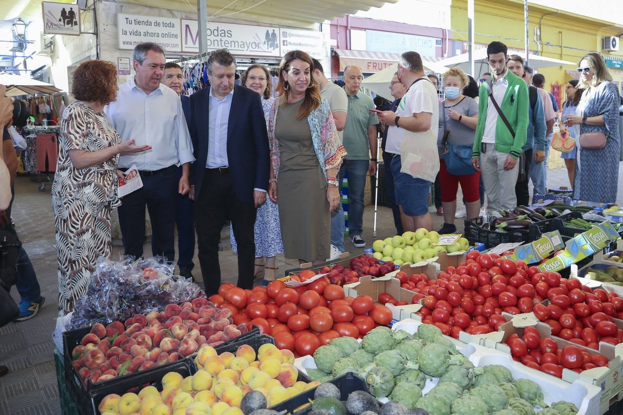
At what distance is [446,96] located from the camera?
513 cm

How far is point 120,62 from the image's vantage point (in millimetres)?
8656

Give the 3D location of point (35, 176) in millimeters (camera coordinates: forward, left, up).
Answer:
(12914, 7308, 813)

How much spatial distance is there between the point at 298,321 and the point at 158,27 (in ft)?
27.4

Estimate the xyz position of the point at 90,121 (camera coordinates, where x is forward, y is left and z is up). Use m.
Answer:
(2.84, 1.29, 0.50)

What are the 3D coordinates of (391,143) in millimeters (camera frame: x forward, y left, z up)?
(4305, -703, 569)

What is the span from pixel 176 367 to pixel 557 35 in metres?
22.9

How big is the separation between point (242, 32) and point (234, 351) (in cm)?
948

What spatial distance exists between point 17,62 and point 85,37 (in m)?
17.5

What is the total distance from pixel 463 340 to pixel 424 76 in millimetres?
2389

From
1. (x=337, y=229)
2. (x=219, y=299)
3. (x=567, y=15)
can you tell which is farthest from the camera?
(x=567, y=15)

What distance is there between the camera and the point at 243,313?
2258 mm

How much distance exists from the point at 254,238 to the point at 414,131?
153 centimetres

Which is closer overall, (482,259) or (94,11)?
(482,259)

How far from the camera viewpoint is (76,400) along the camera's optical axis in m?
1.67

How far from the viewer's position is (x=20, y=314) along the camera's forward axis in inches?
140

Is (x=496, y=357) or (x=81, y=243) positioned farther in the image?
(x=81, y=243)

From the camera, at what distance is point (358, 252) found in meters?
5.13

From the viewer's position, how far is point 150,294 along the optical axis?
2.06 m

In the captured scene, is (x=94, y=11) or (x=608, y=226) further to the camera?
(x=94, y=11)

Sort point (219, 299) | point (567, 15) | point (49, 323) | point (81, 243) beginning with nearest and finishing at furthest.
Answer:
point (219, 299), point (81, 243), point (49, 323), point (567, 15)

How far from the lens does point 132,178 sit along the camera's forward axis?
3.12 meters

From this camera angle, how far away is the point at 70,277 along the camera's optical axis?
2887 mm
